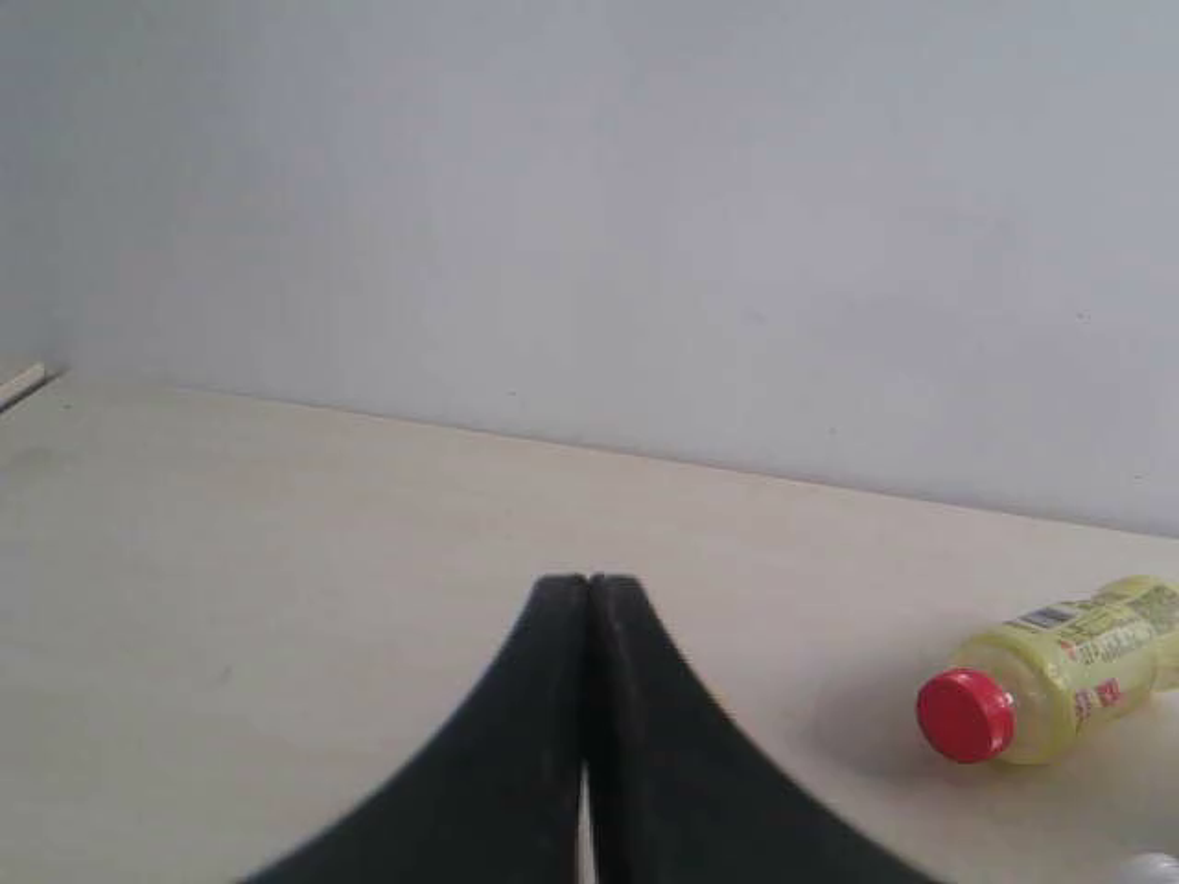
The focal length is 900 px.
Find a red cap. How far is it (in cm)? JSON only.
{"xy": [964, 708], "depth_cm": 42.3}
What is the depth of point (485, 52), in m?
0.586
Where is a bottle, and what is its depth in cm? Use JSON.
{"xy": [1065, 667], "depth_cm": 43.7}
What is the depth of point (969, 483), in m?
0.707
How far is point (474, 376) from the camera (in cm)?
68.8
